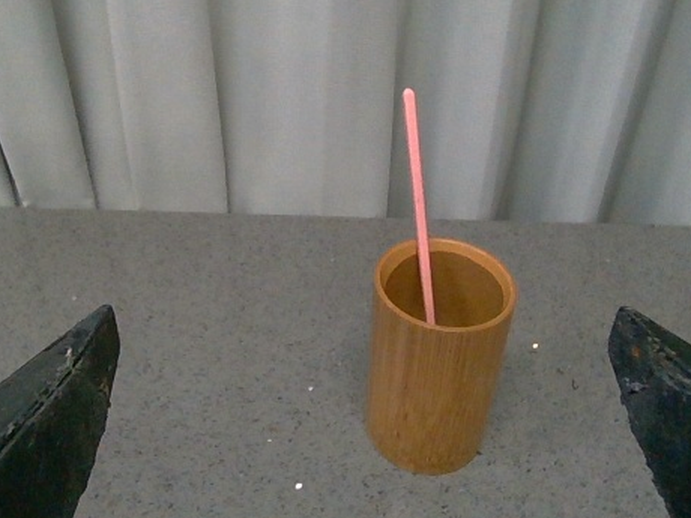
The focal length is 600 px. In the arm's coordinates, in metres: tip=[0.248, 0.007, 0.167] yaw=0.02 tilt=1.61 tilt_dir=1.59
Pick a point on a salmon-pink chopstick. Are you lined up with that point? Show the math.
Salmon-pink chopstick: pixel (409, 93)
Going straight down, the gripper lands: below the image
Offset right in the image ≈ 0.055 m
Offset up in the image ≈ 0.275 m
Image right, in the arm's axes = (cos(yaw), sin(yaw)) = (cos(0.02), sin(0.02)) = (1.000, 0.020)
Image up, in the arm's axes = (-sin(yaw), cos(yaw)) = (-0.020, 1.000)
Move = offset right × image right + offset up × image up = 0.055 × (1.000, 0.020) + 0.275 × (-0.020, 1.000) = (0.050, 0.276) m
Target = tip + move = (0.248, 0.007) + (0.050, 0.276) = (0.298, 0.283) m
Length of the move = √(0.050² + 0.276²) = 0.280 m
Lined up (within 0.02 m)? 0.280 ≥ 0.02, so no
